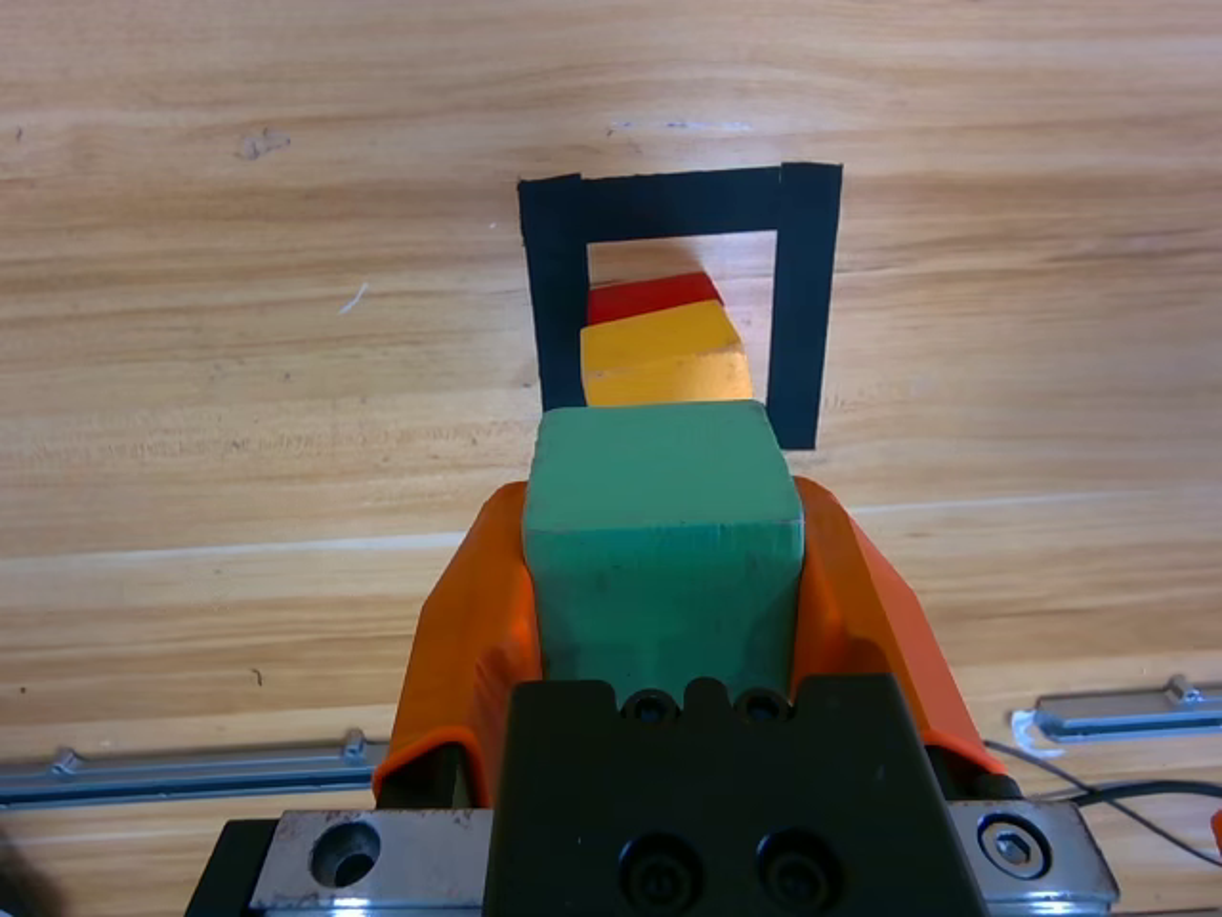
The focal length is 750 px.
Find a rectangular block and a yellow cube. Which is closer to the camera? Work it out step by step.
Rectangular block: at (663, 507), depth ≈ 11.3 cm
Yellow cube: at (673, 354), depth ≈ 18.4 cm
Compare the depths: 11.3 < 18.4
Answer: rectangular block
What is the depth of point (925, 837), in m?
0.064
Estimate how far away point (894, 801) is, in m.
0.067
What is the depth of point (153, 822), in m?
0.375
